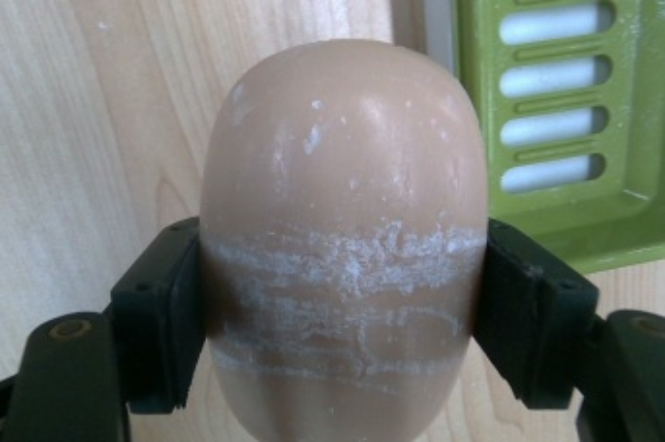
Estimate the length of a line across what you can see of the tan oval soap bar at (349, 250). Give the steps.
True size ~ 4.8 cm
Opposite edges: (202, 250), (483, 250)
Apparent size = 483 - 202 = 281 px
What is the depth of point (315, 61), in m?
0.06
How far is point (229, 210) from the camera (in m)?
0.07
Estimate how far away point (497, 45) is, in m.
0.14
